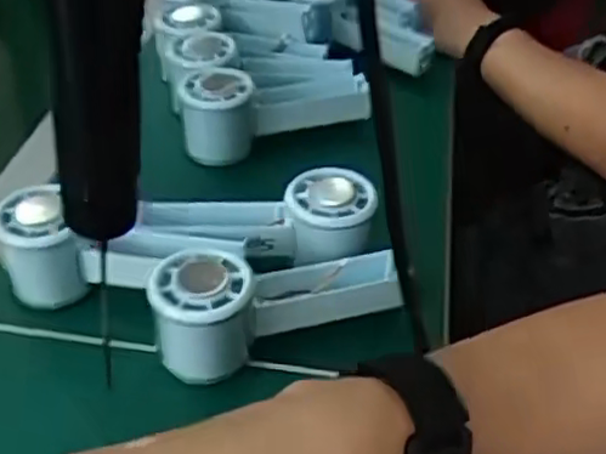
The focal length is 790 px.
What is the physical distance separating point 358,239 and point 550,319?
13.1 cm

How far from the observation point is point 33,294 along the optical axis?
0.483m

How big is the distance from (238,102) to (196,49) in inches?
3.64

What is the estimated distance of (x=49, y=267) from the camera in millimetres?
471

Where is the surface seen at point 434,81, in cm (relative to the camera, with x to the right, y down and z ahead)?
(12.3, -13.6, 73.9)

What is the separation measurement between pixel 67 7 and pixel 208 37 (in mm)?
397

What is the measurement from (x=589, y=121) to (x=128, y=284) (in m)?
0.365

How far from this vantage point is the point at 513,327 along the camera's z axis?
1.258ft

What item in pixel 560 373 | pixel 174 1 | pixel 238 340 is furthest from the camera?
pixel 174 1

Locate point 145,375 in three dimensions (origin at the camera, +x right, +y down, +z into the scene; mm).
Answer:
(-96, 90, 477)

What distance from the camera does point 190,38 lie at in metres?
0.665

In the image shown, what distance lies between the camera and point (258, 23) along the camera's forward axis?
0.715 metres

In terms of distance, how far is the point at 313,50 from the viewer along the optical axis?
2.234ft

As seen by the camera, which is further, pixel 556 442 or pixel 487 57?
pixel 487 57

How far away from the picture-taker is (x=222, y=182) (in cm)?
62.0

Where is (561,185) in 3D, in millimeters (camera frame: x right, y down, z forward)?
(259, -42, 789)

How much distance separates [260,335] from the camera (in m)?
0.457

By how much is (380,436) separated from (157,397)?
0.713 feet

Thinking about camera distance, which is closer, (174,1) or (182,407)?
(182,407)

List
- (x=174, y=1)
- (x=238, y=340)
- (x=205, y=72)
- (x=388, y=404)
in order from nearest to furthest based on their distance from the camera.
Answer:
(x=388, y=404) < (x=238, y=340) < (x=205, y=72) < (x=174, y=1)

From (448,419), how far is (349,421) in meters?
0.043

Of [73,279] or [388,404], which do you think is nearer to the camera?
[388,404]

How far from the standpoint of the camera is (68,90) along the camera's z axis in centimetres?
30.7
